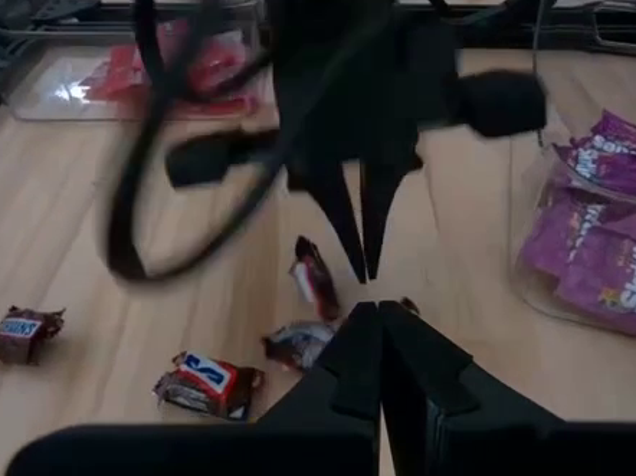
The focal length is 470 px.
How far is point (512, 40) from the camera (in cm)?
52.0
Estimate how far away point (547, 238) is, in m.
0.295
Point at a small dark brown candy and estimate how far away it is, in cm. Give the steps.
Position in the image: (29, 327)
Endpoints: (21, 363), (25, 309)
Span in the image = √((25 - 21)² + (363 - 309)²) = 54 px
Real span ≈ 2.9 cm
Depth = focal length × real span / span in the image = 470 × 2.9 / 54 = 25.2 cm
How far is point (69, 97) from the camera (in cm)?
43.5
